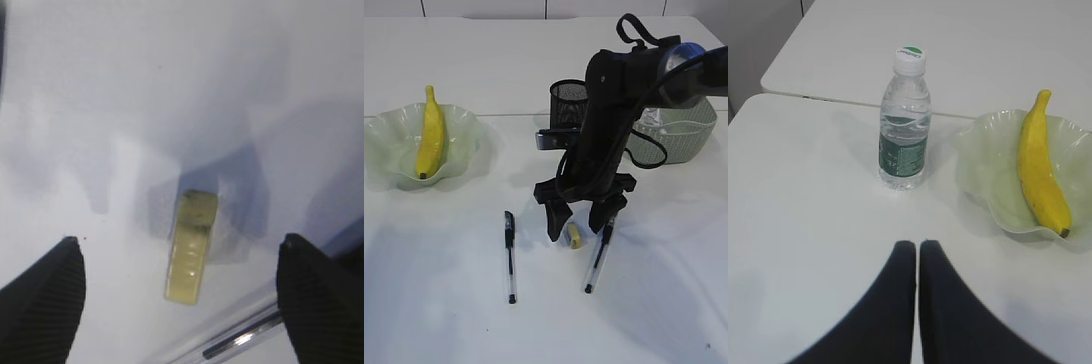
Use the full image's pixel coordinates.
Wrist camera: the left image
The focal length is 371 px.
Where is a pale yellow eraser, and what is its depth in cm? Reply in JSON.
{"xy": [192, 246], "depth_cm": 11.6}
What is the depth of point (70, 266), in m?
0.104
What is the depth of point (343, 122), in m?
0.113
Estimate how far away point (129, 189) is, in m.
0.139
